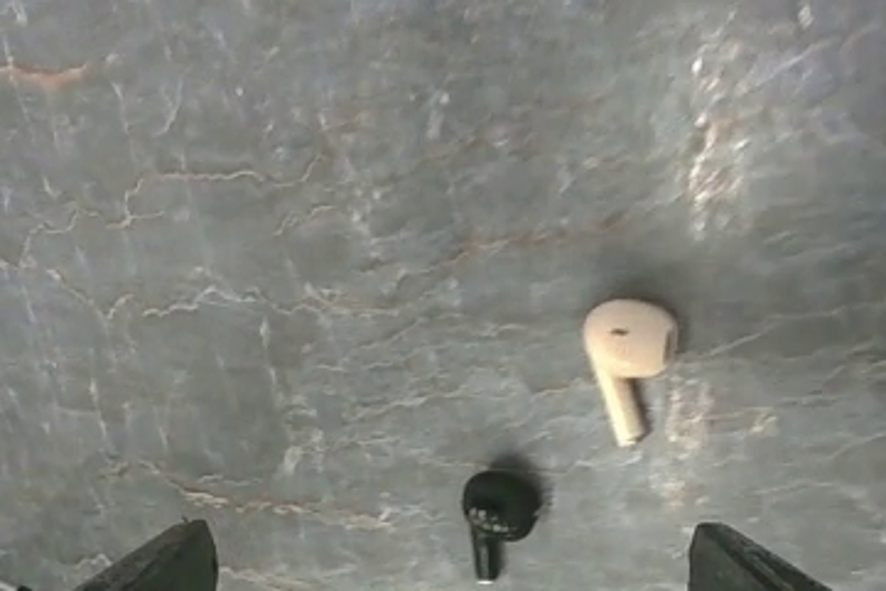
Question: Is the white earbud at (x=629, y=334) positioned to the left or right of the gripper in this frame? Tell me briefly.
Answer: Looks like right.

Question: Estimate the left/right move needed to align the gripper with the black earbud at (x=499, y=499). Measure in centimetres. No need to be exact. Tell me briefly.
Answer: It comes to 1 centimeter to the right.

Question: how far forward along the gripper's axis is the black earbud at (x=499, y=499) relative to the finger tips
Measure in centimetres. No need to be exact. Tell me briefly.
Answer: Something like 5 centimeters.

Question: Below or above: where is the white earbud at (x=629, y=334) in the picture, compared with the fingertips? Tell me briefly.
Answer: The white earbud at (x=629, y=334) appears above the fingertips in the picture.

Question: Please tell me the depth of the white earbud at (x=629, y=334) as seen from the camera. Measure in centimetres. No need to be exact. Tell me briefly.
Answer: That's 19 centimeters.

